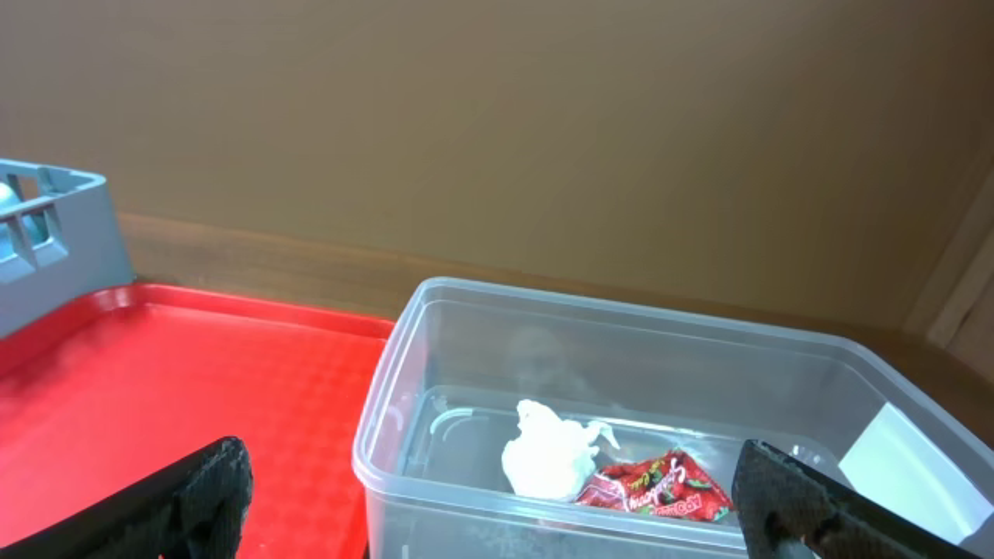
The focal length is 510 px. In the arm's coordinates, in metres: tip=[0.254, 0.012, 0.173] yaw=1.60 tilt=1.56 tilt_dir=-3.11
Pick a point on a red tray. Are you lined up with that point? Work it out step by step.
Red tray: pixel (160, 367)
Spot straight below the gripper: below the picture
Offset right in the picture ≈ -0.227 m
Offset up in the picture ≈ 0.238 m
Picture right, in the arm's axes = (cos(yaw), sin(yaw)) = (cos(1.60), sin(1.60)) = (-0.029, 1.000)
Picture up, in the arm's axes = (-sin(yaw), cos(yaw)) = (-1.000, -0.029)
Move = offset right × picture right + offset up × picture up = -0.227 × (-0.029, 1.000) + 0.238 × (-1.000, -0.029) = (-0.231, -0.234) m
Goal = tip + move = (0.254, 0.012) + (-0.231, -0.234) = (0.023, -0.222) m
Distance to move = √((-0.231)² + (-0.234)²) = 0.329 m
Lined up (within 0.02 m)? 0.329 ≥ 0.02, so no
